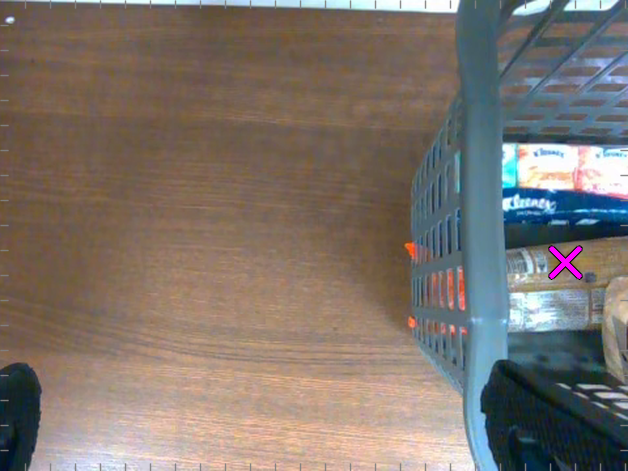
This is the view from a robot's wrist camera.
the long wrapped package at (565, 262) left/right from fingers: Right by 10.5 in.
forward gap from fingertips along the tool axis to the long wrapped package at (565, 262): 10.6 in.
